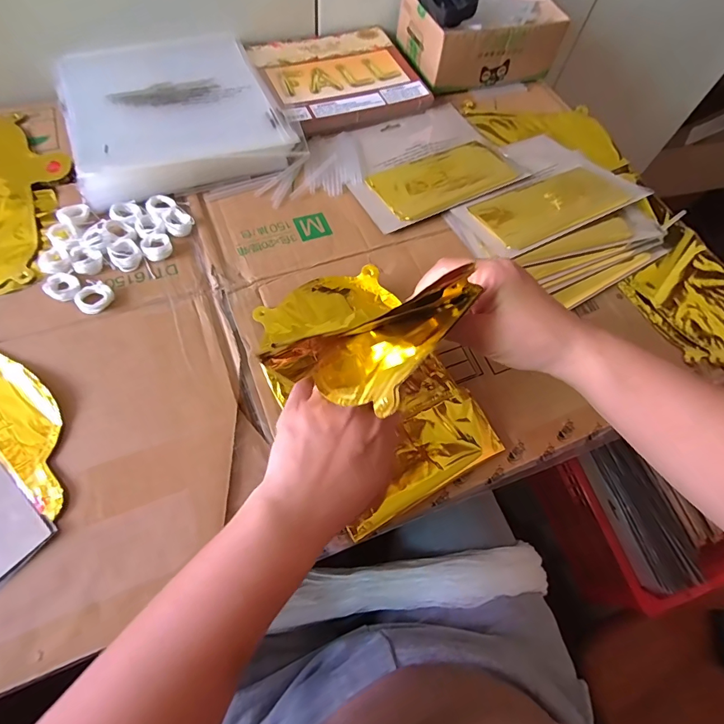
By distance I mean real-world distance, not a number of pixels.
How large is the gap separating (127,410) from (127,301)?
0.353ft

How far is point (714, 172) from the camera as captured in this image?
1.551m

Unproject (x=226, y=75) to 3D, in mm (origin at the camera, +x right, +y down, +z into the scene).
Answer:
(-163, -347, 502)

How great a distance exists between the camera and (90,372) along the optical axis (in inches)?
13.60

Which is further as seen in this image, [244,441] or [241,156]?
[241,156]

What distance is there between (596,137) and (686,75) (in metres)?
0.829

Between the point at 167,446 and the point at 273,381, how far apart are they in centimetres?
9.6

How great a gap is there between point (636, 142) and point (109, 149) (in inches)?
52.23

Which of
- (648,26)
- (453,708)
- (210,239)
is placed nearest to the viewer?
(453,708)

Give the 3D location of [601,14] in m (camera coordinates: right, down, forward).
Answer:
(0.564, -0.817, 0.977)

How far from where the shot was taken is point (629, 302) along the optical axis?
425mm

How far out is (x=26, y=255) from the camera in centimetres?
39.3

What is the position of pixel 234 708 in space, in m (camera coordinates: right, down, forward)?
(-0.112, 0.304, 0.365)

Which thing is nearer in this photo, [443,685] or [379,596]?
[443,685]

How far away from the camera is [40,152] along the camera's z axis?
1.484 feet

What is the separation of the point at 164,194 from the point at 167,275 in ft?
0.332

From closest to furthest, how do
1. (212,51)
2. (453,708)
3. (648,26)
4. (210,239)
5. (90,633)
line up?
(90,633)
(453,708)
(210,239)
(212,51)
(648,26)

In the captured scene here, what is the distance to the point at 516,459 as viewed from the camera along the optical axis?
1.150 ft

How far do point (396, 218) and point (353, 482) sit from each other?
288 millimetres

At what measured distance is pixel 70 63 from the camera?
1.636ft

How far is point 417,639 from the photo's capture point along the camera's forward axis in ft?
1.256

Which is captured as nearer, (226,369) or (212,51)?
(226,369)

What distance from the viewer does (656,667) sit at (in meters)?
0.619
